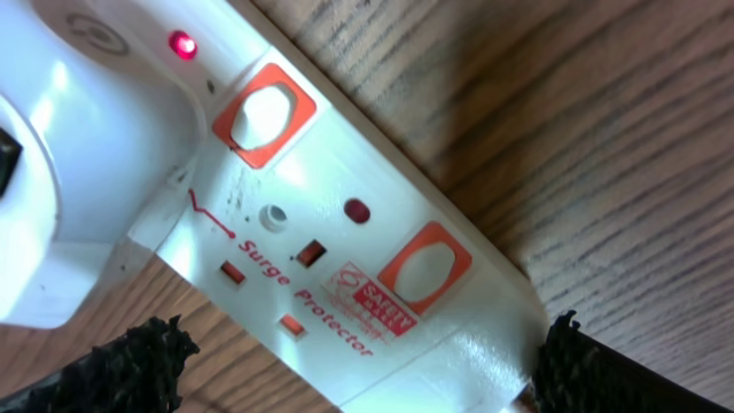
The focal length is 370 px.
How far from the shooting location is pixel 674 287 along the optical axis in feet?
0.366

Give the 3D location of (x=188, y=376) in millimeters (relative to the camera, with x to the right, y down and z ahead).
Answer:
(-75, 74, 159)

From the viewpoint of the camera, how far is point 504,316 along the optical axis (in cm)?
9.8

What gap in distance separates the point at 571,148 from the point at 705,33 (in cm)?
3.8

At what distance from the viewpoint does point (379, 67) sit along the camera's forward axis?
102mm

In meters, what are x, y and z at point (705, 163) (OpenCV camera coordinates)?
(0.091, -0.011, 0.099)

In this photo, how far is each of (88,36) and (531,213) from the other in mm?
112

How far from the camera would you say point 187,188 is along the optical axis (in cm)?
9.0

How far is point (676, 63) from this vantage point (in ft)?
0.300

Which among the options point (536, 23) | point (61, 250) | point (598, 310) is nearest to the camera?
point (61, 250)

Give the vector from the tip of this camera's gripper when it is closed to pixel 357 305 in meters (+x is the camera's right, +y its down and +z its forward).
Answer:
(-0.002, -0.008, 0.005)

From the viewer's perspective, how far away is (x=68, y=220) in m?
0.063

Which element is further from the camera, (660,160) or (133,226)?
(660,160)

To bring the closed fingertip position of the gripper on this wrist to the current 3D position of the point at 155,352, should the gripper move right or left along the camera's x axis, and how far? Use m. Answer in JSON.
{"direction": "left", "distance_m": 0.046}

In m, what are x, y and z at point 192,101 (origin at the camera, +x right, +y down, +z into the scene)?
(-0.034, -0.020, 0.073)

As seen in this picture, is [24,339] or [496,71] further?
[24,339]

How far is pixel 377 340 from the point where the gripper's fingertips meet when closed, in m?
0.009

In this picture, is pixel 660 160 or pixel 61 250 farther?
pixel 660 160

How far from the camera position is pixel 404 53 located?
0.100 meters

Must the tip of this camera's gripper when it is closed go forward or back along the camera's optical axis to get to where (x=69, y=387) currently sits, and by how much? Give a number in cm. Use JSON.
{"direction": "back", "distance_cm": 3.5}

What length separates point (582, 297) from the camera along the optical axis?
11.7 cm

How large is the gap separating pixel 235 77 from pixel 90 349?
151mm

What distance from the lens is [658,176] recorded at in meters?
0.101

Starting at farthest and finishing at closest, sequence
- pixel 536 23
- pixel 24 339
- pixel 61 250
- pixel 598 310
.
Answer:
pixel 24 339 → pixel 598 310 → pixel 536 23 → pixel 61 250

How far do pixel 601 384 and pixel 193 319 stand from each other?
137 millimetres

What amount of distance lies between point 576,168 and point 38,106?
11.9cm

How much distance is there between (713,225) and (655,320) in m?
0.034
